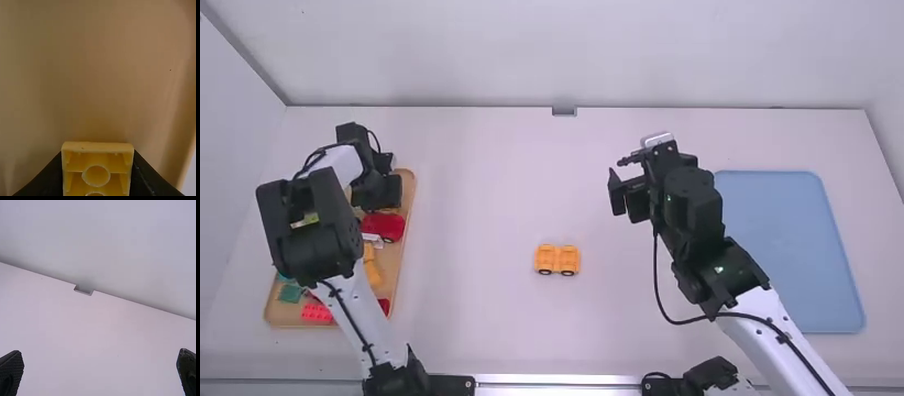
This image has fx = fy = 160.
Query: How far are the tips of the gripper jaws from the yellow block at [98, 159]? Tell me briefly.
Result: Distance is 19 millimeters.
